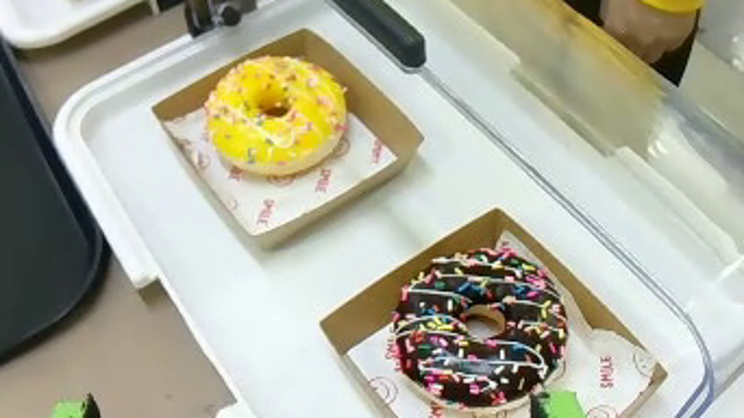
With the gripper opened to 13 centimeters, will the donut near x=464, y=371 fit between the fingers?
yes
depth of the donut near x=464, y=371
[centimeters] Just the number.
38.5
